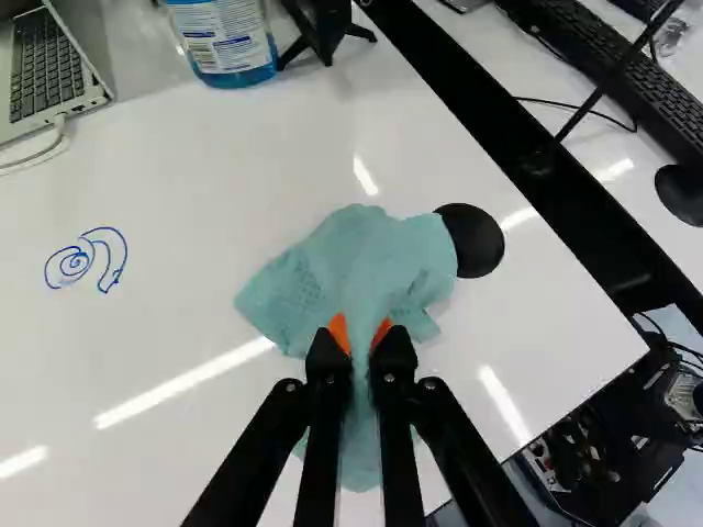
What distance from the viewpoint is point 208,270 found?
10.46 inches

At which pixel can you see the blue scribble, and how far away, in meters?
[75,264], 0.263 meters

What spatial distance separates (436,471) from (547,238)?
0.845 feet

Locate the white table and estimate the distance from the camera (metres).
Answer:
(208, 329), 0.247 metres

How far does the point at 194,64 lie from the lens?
1.043 feet

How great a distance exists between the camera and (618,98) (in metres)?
0.344

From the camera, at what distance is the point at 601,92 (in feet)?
0.860

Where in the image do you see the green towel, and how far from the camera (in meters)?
(352, 258), 0.190 meters

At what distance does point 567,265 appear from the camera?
0.278 metres

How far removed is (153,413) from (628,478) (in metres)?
1.129

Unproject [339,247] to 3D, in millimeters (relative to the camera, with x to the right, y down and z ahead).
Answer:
(-17, -20, 203)

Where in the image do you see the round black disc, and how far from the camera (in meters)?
[473,243], 0.282 meters

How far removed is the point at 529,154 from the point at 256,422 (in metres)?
0.410

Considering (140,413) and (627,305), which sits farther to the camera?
(627,305)

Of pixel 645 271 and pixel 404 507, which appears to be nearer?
pixel 404 507

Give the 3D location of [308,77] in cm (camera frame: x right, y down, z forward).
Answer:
(-7.4, -27.3, 36.1)

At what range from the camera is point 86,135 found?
1.042 ft

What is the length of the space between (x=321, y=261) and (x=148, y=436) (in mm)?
208

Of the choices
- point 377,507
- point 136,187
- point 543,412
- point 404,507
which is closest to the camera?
point 404,507

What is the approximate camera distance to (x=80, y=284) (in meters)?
0.256

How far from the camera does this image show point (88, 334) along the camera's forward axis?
24.1 cm
